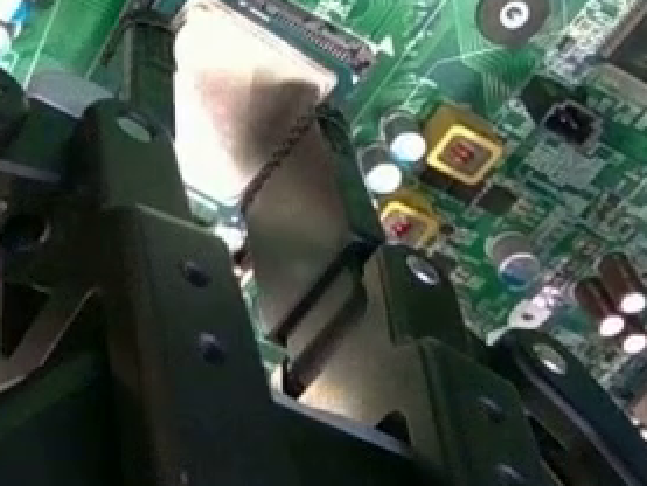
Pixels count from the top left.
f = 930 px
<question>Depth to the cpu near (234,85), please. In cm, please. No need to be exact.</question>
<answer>16</answer>
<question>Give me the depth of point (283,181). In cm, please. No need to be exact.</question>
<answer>16</answer>
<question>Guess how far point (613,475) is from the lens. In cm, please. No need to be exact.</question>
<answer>12</answer>
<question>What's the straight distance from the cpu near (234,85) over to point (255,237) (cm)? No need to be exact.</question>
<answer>3</answer>
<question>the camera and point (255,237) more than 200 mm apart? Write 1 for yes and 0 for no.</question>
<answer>0</answer>
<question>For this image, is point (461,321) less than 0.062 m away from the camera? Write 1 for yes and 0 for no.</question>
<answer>0</answer>
